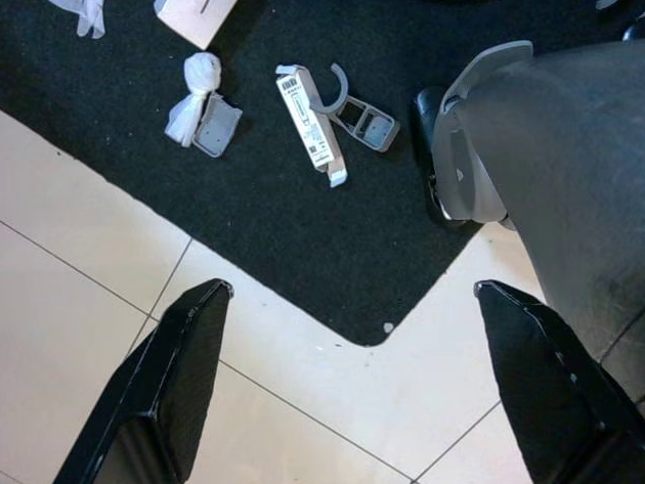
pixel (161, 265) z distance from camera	27.2 in
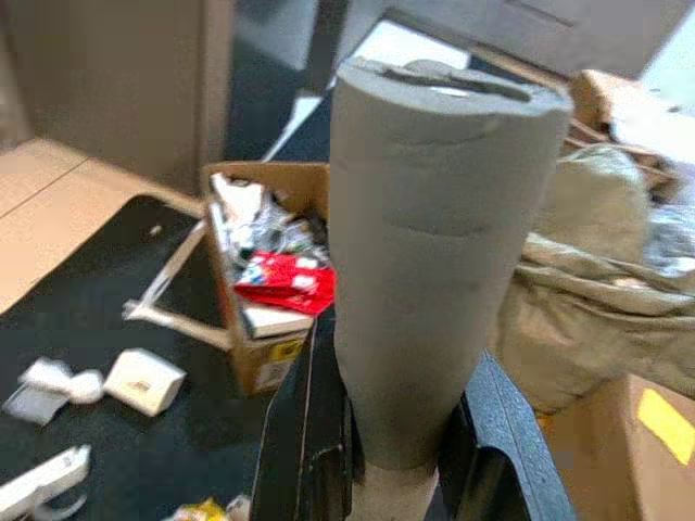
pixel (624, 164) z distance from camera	32.1 in
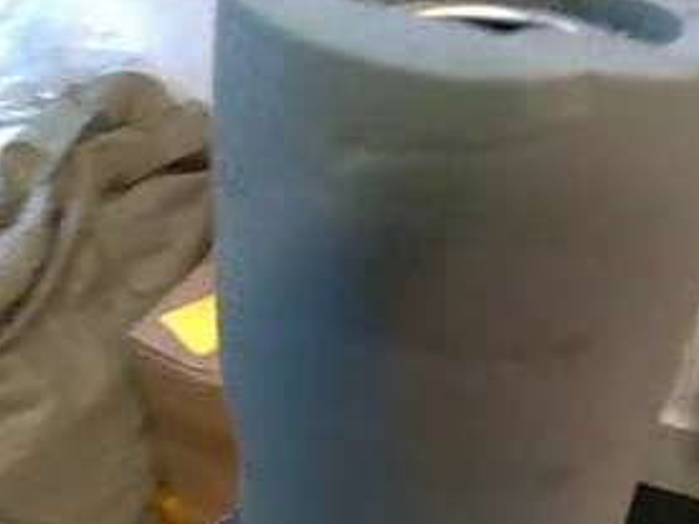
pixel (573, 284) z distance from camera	2.6 in
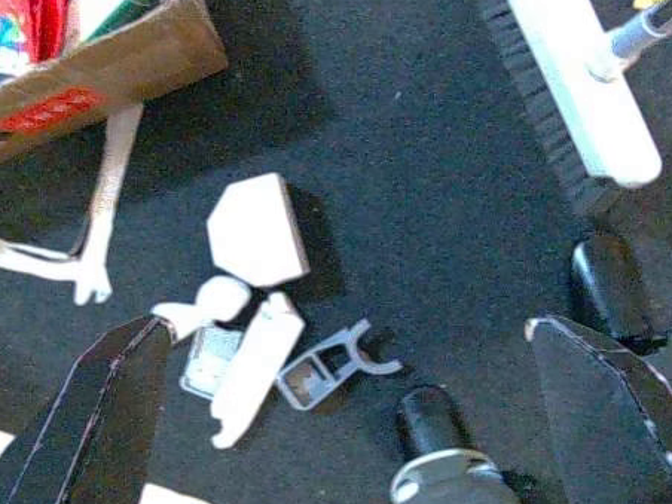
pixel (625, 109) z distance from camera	19.2 in
